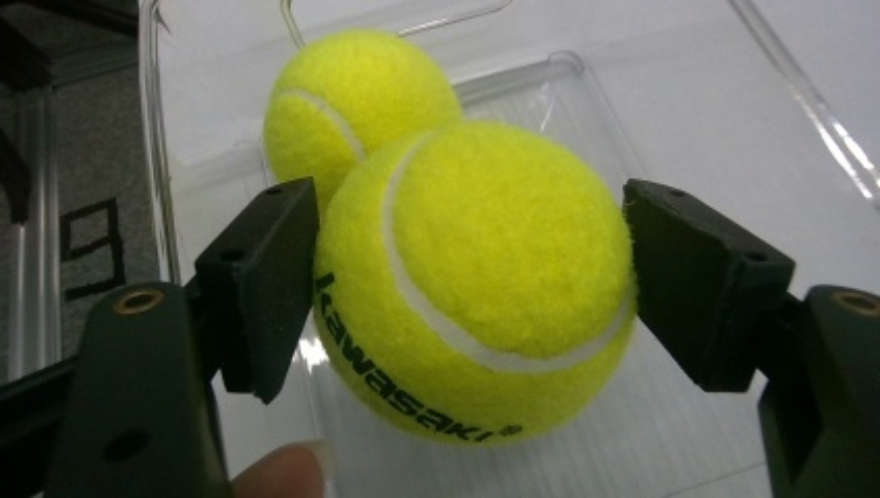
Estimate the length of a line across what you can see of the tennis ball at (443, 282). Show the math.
True span ≈ 6.4 cm
Edges: (316, 282), (634, 282)
Span in the image = 634 - 316 = 318 px
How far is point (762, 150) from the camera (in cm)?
18.8
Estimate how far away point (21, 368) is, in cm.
82.7
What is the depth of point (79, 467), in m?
0.048
